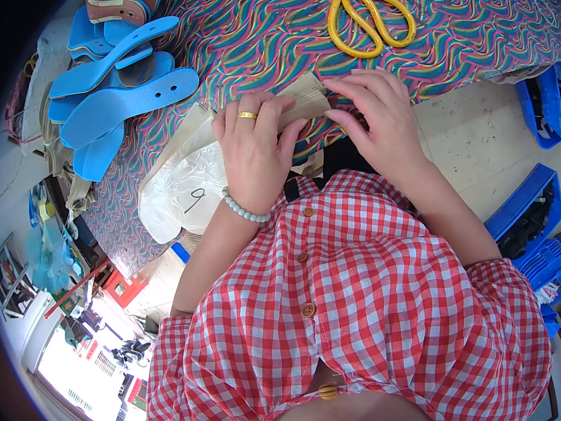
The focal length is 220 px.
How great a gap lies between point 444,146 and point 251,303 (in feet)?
3.375

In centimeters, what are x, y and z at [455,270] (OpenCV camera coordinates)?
(13.2, 4.6, 11.9)

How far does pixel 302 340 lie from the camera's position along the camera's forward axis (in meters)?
0.139

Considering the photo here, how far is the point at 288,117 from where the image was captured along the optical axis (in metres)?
0.236

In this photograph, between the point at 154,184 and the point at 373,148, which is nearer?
the point at 373,148

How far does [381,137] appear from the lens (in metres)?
0.186

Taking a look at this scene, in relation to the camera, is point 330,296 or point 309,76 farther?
point 309,76

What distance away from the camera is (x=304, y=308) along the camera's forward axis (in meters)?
0.157

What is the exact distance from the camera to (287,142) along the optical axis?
236mm

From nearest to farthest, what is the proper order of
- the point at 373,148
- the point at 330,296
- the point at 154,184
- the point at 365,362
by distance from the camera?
the point at 365,362 < the point at 330,296 < the point at 373,148 < the point at 154,184

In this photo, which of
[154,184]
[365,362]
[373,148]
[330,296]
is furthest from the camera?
[154,184]

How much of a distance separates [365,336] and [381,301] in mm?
27

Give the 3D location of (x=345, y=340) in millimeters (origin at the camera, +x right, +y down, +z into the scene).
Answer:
(42, 91, 124)

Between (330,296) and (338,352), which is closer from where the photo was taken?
(338,352)

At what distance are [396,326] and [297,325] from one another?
7.6 cm

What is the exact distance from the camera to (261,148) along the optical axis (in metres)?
0.197

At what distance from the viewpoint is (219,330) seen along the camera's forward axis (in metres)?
0.147

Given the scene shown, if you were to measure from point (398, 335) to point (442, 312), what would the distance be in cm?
3.8

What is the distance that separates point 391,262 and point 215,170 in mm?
256

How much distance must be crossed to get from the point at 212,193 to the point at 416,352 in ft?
1.044

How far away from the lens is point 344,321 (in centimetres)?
13.6

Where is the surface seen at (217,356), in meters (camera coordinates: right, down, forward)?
(-0.053, 0.109, 0.132)

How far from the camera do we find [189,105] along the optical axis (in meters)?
0.278
